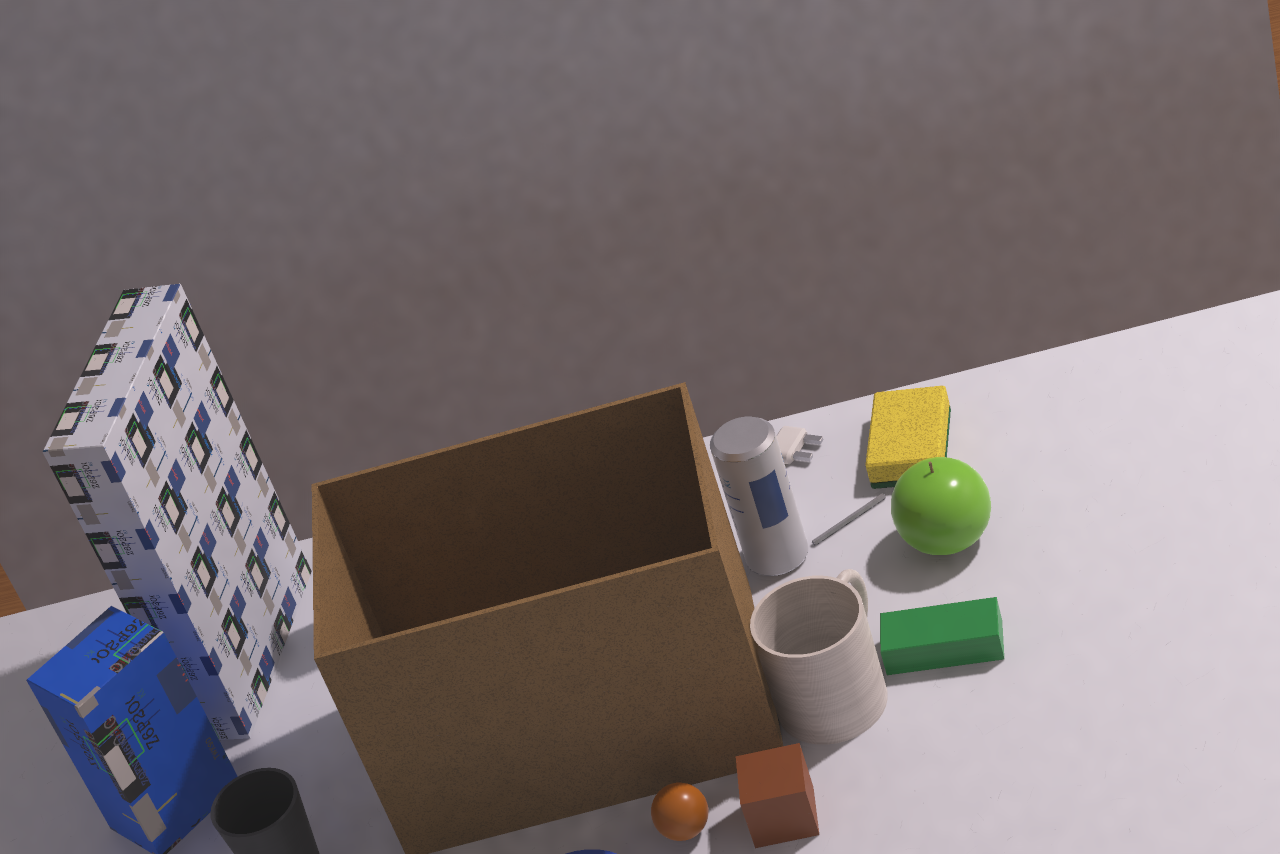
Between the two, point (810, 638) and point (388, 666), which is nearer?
point (388, 666)

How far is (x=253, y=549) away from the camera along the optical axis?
2217 mm

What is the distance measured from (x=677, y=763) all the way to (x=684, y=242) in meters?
0.718

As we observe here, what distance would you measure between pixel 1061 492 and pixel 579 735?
0.465 meters

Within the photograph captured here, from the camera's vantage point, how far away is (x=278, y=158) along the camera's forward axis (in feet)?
8.129

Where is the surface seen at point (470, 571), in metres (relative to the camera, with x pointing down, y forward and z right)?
(0.115, 2.120, -0.135)

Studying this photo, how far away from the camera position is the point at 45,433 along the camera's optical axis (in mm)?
2652

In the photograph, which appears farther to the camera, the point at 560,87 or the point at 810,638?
the point at 560,87

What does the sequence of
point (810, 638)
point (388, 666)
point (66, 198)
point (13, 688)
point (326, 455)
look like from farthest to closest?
1. point (326, 455)
2. point (66, 198)
3. point (13, 688)
4. point (810, 638)
5. point (388, 666)

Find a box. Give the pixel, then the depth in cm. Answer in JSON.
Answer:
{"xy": [941, 636], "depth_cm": 202.9}

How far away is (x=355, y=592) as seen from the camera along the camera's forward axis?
2.087 meters

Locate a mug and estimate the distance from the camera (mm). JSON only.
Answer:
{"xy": [829, 677], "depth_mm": 1968}

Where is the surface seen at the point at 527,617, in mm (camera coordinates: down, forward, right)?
(136, 1895, -80)

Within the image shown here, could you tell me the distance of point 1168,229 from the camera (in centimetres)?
261.2

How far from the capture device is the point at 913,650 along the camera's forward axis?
6.663 feet

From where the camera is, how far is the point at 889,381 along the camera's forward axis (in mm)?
2700

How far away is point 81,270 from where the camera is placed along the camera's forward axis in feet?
8.321

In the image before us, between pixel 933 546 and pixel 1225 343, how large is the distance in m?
0.342

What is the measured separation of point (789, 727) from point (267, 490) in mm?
519
